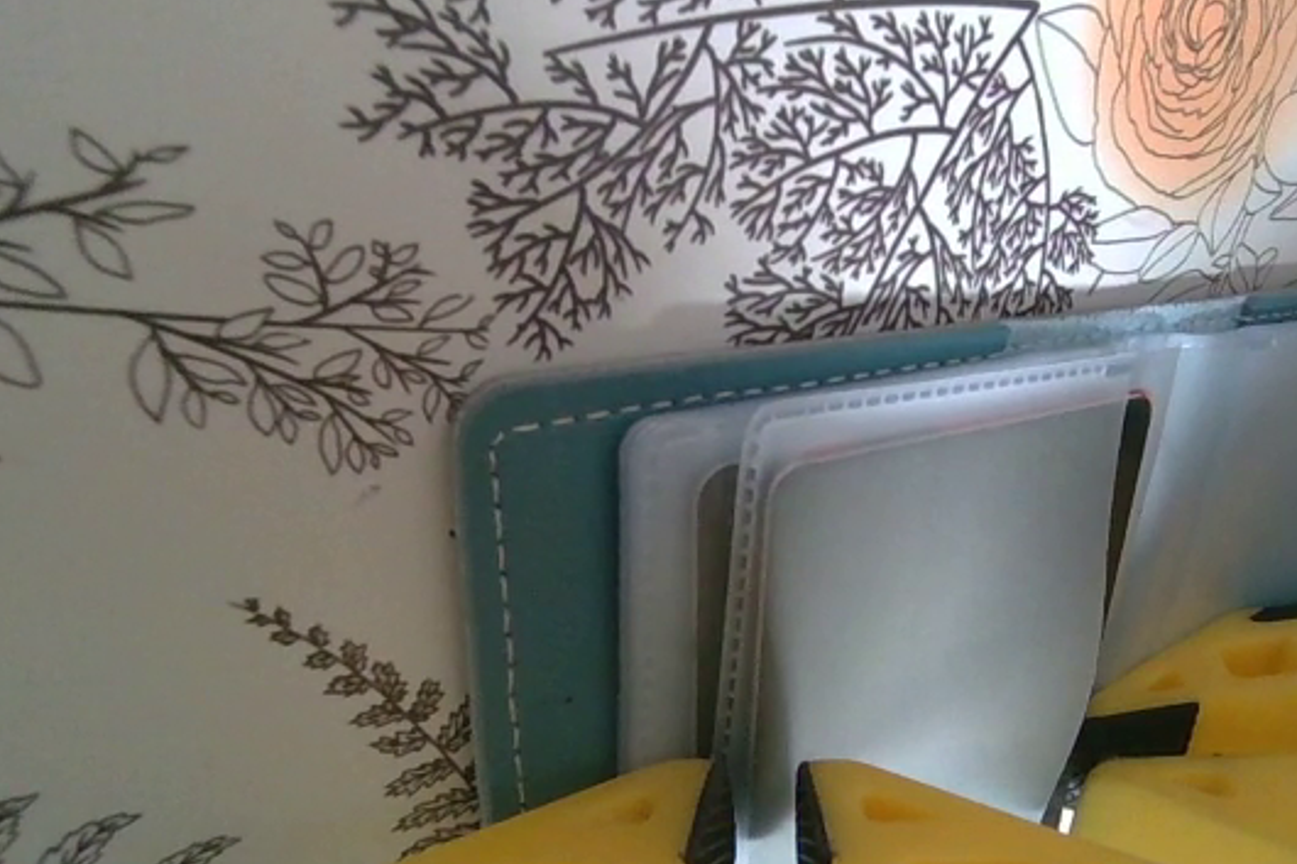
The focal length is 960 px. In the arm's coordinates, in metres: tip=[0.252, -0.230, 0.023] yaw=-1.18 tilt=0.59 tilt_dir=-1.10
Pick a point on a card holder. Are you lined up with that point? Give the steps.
Card holder: at (542, 600)
Where the gripper would land: (732, 770)
Error right in the image ≈ -0.016 m
Error up in the image ≈ 0.024 m
Image right, in the arm's axes = (cos(yaw), sin(yaw)) = (cos(-1.18), sin(-1.18)) = (0.381, -0.925)
Image up, in the arm's axes = (-sin(yaw), cos(yaw)) = (0.925, 0.381)
Move = error right × image right + error up × image up = -0.016 × (0.381, -0.925) + 0.024 × (0.925, 0.381) = (0.016, 0.024) m
Goal = tip + move = (0.252, -0.230) + (0.016, 0.024) = (0.268, -0.206) m
Distance to move = √(0.016² + 0.024²) = 0.029 m
Lined up (within 0.02 m)? 0.029 ≥ 0.02, so no
